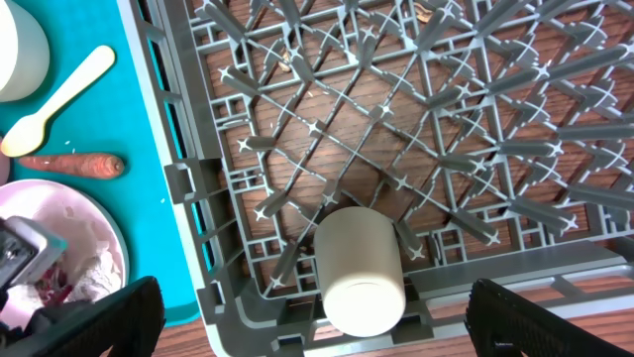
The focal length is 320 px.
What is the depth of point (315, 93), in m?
0.312
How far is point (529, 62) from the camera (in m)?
0.277
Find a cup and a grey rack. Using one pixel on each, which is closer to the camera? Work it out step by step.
Cup: at (362, 268), depth ~ 22.1 cm
Grey rack: at (397, 118), depth ~ 30.6 cm
Comparison: 22.1 < 30.6
Closer to the camera: cup
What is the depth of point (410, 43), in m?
0.291
